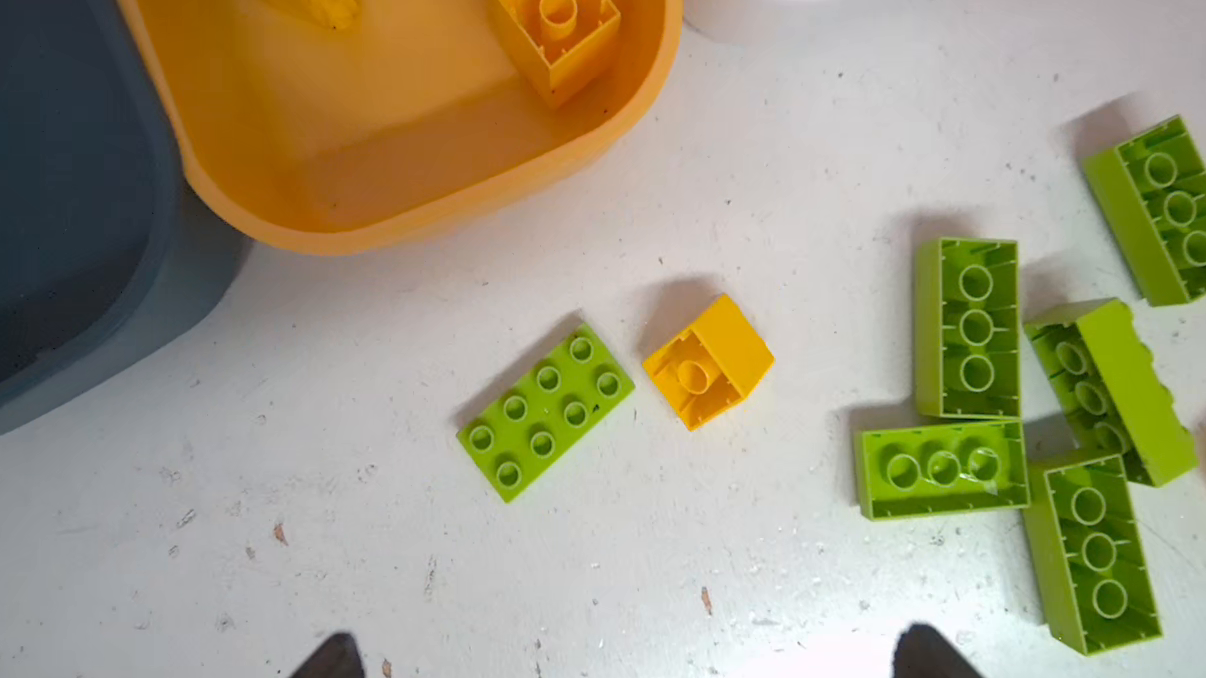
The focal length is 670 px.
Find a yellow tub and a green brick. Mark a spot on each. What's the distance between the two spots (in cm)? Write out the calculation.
Yellow tub: pixel (366, 137), depth: about 26.7 cm
Green brick: pixel (566, 395), depth: about 25.6 cm
Gap across the image: about 12.4 cm
Depth gap = 26.7 - 25.6 = 1.1 cm
Straight-line distance = sqrt(gap across the image^2 + depth gap^2) = sqrt(12.4^2 + 1.1^2) = 12.4 cm
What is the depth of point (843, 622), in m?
0.26
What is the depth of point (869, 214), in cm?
27.9
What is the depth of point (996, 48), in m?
0.29
